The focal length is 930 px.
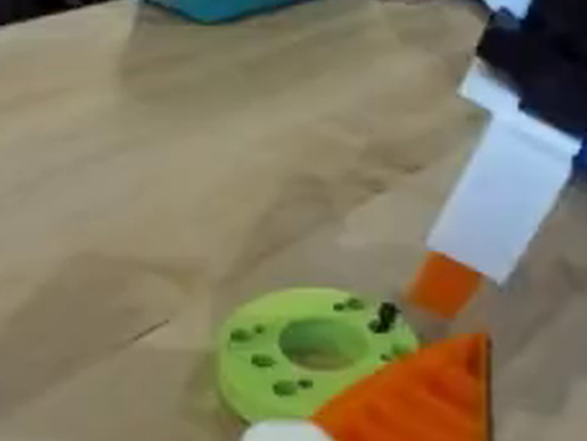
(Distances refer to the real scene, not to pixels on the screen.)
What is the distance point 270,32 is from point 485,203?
48.9cm

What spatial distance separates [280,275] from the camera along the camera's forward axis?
0.493 m

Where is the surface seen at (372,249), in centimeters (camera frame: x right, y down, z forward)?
(4.4, 1.6, 52.2)

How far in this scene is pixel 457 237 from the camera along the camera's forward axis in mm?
334

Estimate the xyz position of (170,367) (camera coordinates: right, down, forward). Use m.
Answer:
(-0.053, 0.065, 0.426)

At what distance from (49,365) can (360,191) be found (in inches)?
8.80

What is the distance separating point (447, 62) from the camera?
775mm

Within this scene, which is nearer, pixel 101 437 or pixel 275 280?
pixel 101 437

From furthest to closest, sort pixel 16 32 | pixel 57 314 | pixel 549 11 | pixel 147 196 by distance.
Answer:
pixel 16 32 → pixel 147 196 → pixel 57 314 → pixel 549 11

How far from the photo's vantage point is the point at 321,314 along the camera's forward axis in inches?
16.97

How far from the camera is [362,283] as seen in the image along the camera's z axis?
19.32 inches

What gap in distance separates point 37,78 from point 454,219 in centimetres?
41.6

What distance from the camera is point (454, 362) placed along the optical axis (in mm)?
149

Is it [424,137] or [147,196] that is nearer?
[147,196]

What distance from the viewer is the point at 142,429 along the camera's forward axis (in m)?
0.392

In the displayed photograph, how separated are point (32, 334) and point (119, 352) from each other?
39mm

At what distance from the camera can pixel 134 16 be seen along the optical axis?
0.782m

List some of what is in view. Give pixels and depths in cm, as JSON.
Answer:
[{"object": "disc", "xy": [306, 339], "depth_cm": 43.0}]
